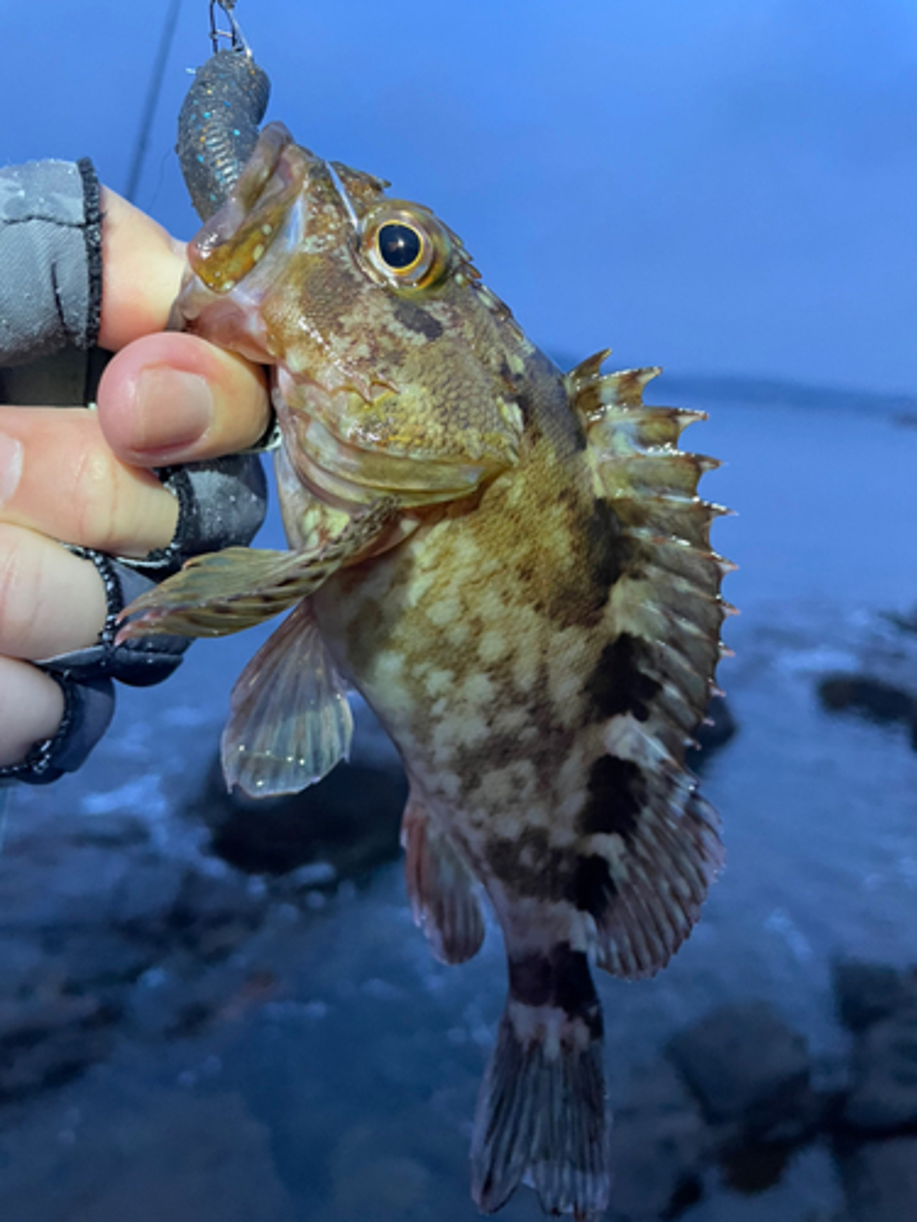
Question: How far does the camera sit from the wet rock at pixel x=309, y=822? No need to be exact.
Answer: Approximately 227 cm.

